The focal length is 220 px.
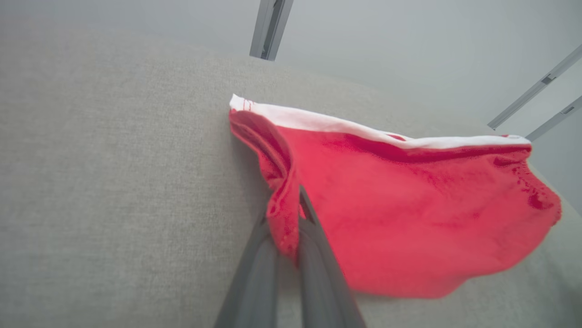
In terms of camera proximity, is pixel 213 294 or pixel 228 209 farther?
pixel 228 209

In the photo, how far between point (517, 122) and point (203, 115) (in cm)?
122.9

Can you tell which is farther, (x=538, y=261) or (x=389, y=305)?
(x=538, y=261)

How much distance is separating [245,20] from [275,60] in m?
0.125

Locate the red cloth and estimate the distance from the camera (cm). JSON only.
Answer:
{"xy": [408, 219], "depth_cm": 16.8}

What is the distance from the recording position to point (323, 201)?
155mm

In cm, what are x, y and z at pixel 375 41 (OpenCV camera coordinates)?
(23.4, -36.4, 60.8)

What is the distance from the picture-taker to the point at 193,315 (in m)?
0.107

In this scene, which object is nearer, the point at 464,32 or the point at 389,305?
the point at 389,305

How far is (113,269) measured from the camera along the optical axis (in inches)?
4.18

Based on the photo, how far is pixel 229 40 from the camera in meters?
0.542

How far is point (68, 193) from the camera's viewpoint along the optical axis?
0.389ft

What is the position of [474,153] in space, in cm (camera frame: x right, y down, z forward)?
(18.0, -1.9, 21.2)

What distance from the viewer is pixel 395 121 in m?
0.318

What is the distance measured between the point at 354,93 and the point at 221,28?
0.387m

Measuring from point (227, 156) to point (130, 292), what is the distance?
0.101 meters

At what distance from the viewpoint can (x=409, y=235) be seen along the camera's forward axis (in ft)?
0.521

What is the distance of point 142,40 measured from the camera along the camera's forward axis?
9.77 inches
